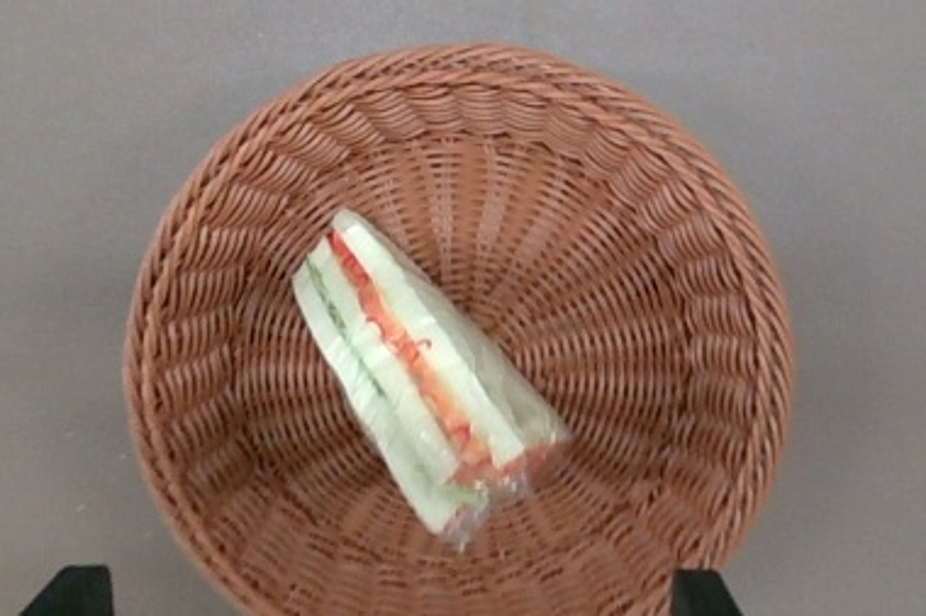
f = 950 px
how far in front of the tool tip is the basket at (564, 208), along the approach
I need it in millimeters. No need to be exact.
290 mm

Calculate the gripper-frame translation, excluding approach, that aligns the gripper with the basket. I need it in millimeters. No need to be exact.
58 mm right, 39 mm up

